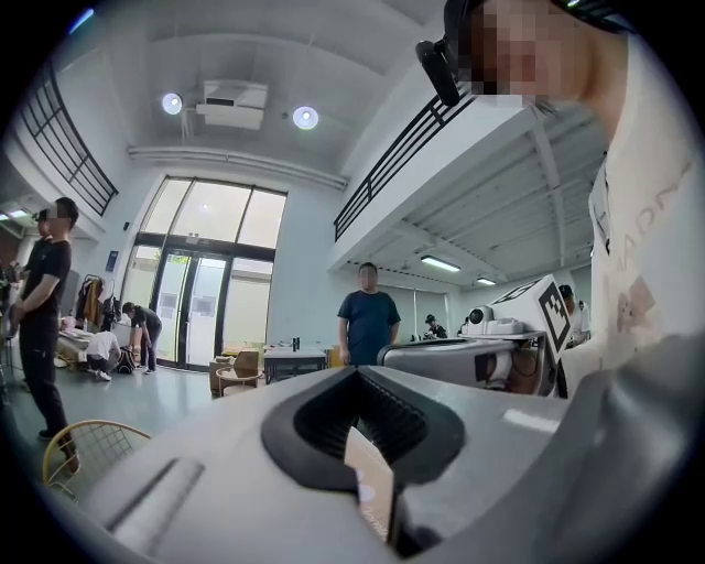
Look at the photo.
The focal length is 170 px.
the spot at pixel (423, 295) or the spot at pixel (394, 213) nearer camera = The spot at pixel (394, 213).
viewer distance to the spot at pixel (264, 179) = 10.4 ft.
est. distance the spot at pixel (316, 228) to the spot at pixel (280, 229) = 2.6 ft.
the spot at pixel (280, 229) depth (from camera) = 10.6 ft.
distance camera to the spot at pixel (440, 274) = 14.5 ft.
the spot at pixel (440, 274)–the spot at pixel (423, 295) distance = 2.8 ft.
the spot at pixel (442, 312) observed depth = 16.8 ft.
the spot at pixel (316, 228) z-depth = 11.8 ft.
